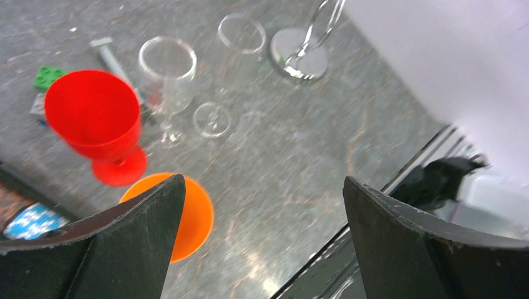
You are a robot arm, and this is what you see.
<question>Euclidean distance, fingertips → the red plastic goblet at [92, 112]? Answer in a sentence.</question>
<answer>The separation between the fingertips and the red plastic goblet at [92, 112] measures 10.6 in.</answer>
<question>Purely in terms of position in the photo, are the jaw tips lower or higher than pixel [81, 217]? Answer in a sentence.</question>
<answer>The jaw tips are higher in the photo.</answer>
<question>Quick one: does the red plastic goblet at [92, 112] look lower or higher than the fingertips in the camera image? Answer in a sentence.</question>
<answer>The red plastic goblet at [92, 112] is higher in the camera image.</answer>
